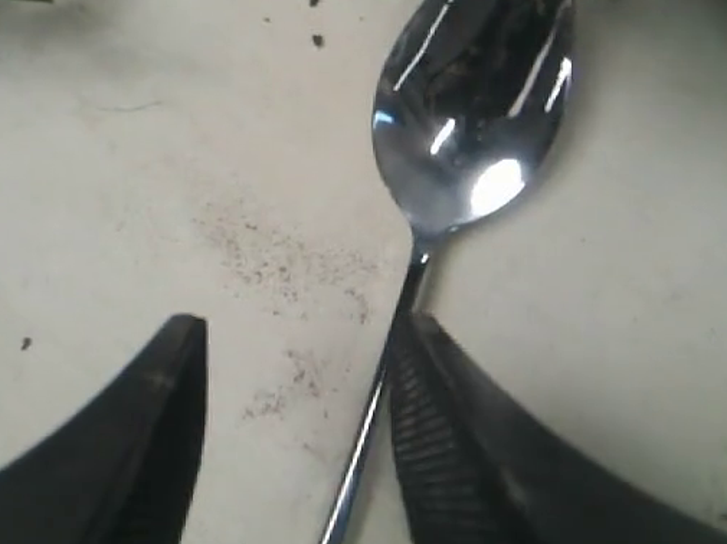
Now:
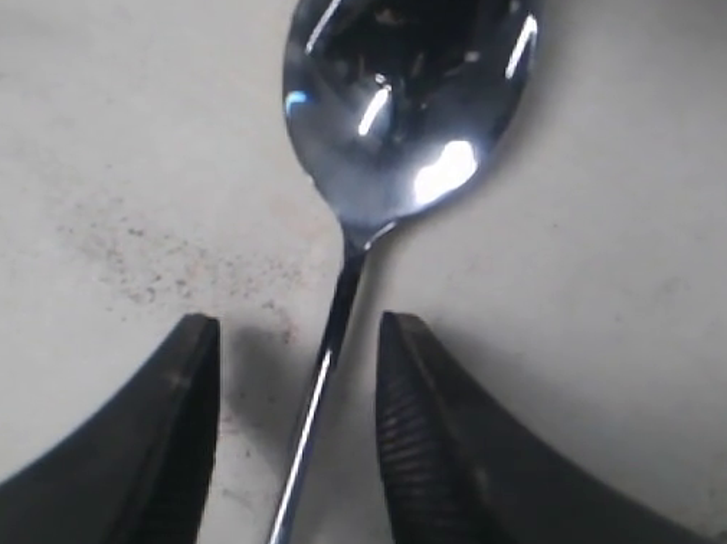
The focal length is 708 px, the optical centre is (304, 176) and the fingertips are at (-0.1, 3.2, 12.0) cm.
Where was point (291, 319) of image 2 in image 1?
[367, 304]
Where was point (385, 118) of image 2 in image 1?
[451, 143]
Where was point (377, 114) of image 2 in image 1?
[445, 139]
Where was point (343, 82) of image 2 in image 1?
[422, 113]
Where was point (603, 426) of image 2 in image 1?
[620, 414]
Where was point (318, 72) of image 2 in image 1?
[404, 104]
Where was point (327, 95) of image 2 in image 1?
[410, 121]
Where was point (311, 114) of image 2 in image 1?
[395, 137]
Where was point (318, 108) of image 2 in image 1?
[403, 131]
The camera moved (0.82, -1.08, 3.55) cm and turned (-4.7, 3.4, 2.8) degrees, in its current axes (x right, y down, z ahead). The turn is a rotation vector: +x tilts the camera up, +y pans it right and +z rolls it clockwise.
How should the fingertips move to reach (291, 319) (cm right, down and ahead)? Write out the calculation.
Match in image 1: (367, 304)
Lens distortion: small
Without the rotation = (367, 304) rotated by (4.7, -3.4, -2.8) degrees = (329, 242)
Disparity in y = 242 - 319 = -77 px
Pixels from centre = 242 - 176 = 66 px
Depth = (focal length * move down - pixels from centre * move ahead) / disparity = (708 * (-1.08) - 66 * 3.55) / (-77) = (-764.64 - 234.3) / (-77) = -998.94 / (-77) = 13.0 cm
Right of the camera = (x - centre x) * depth / focal length = (291 - 304) * 13.0 / 708 = -0.2 cm
Down from the camera = (y - centre y) * depth / focal length = (319 - 176) * 13.0 / 708 = 2.6 cm
From the fingertips = (right, down, depth) - fingertips = (-0.2, 2.6, 13.0) - (-0.1, 3.2, 12.0) = (-0.1, -0.6, 1.0) cm
Would closing now pinch that exact spot? maybe
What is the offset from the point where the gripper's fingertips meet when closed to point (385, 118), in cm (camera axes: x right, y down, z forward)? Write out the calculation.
Match in image 1: (451, 143)
Lens distortion: small
Without the rotation = (451, 143) rotated by (4.7, -3.4, -2.8) degrees = (405, 79)
Disparity in y = 79 - 118 = -39 px
Pixels from centre = 79 - 176 = -97 px
Depth = (focal length * move down - pixels from centre * move ahead) / disparity = (708 * (-1.08) - (-97) * 3.55) / (-39) = (-764.64 - (-344.35)) / (-39) = -420.29 / (-39) = 10.8 cm
Right of the camera = (x - centre x) * depth / focal length = (385 - 304) * 10.8 / 708 = 1.2 cm
Down from the camera = (y - centre y) * depth / focal length = (118 - 176) * 10.8 / 708 = -0.9 cm
From the fingertips = (right, down, depth) - fingertips = (1.2, -0.9, 10.8) - (-0.1, 3.2, 12.0) = (1.3, -4.1, -1.2) cm
Would closing now pinch that exact spot? no
